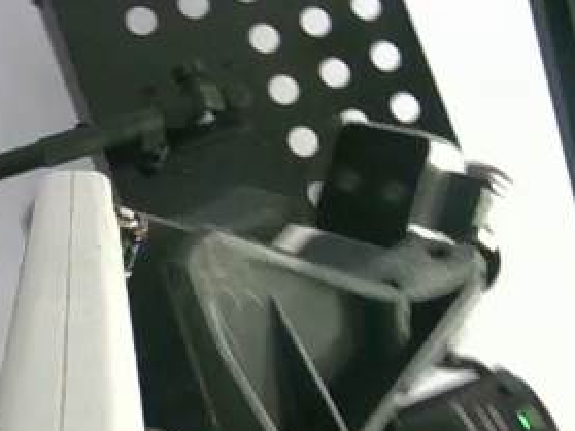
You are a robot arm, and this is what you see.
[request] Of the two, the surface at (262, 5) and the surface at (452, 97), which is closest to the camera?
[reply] The surface at (262, 5)
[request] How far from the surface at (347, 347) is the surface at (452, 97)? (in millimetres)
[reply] ~751 millimeters
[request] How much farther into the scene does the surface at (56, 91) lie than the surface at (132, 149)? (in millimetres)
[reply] ~180 millimeters
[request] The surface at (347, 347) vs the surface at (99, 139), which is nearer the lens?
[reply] The surface at (347, 347)
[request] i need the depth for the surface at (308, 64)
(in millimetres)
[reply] ~730 millimeters
